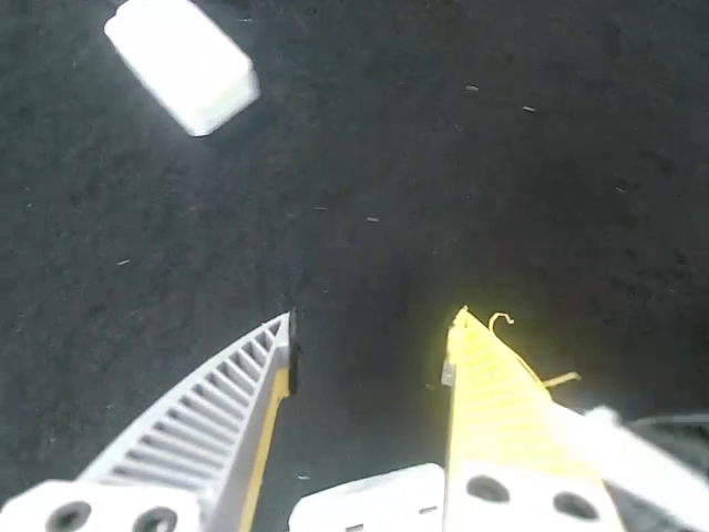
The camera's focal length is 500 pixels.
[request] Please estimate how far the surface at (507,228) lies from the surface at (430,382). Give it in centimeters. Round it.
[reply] ~6 cm
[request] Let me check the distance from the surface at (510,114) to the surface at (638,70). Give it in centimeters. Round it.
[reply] ~6 cm
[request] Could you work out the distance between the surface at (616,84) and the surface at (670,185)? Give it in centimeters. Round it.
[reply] ~5 cm
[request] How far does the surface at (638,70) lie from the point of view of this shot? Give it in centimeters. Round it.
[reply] ~21 cm
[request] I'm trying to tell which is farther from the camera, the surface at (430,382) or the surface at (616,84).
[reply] the surface at (616,84)
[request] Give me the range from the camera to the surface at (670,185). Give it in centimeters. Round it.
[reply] ~20 cm
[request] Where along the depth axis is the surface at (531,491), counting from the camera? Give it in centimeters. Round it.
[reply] ~7 cm
